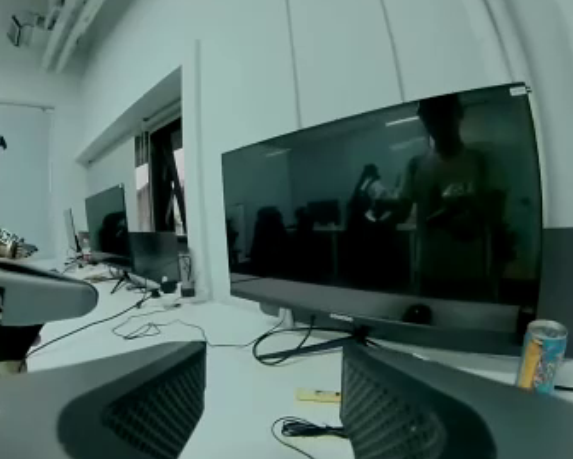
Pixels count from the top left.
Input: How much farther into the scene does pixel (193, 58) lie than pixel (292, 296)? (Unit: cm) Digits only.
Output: 41.4
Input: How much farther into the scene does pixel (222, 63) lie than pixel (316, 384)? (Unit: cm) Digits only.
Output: 44.7
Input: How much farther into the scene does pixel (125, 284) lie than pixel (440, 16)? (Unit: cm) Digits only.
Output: 63.8
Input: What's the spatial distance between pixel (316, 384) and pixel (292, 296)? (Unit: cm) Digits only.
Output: 17.7
